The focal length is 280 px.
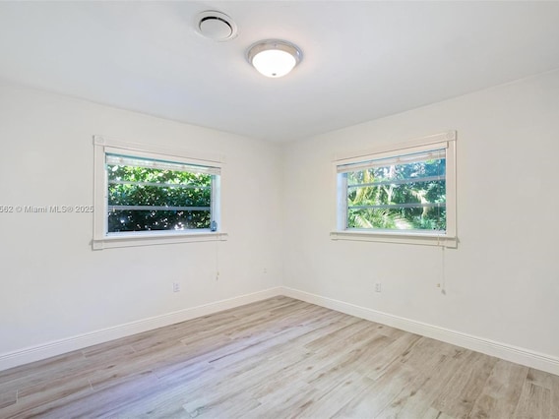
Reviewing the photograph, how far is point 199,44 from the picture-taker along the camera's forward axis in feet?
6.35

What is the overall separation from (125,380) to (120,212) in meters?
1.74

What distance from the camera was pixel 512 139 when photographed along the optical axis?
249 centimetres

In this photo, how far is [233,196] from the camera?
4086mm

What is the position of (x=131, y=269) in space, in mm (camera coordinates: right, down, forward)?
(-1660, 668, 3145)

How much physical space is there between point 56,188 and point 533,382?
14.6ft

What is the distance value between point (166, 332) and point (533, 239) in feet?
12.2

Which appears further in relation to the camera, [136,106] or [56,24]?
[136,106]

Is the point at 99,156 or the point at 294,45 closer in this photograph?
the point at 294,45

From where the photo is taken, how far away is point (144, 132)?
328 cm

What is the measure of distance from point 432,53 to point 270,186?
2.92 metres

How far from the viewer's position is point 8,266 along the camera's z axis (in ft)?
8.14

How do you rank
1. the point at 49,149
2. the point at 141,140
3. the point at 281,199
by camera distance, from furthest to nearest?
the point at 281,199
the point at 141,140
the point at 49,149

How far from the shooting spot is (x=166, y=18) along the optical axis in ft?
5.51

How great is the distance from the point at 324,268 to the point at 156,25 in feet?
11.0

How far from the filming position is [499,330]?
2529 millimetres

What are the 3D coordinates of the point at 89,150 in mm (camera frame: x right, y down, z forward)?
(-1972, -607, 2911)

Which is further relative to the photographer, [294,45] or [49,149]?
[49,149]

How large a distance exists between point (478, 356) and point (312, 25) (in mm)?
3099

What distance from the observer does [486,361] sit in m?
2.46

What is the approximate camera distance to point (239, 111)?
3.19 m

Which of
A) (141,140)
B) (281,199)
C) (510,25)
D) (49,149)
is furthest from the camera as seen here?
(281,199)

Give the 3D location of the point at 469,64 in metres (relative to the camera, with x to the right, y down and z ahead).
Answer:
(1.50, -1.14, 2.18)
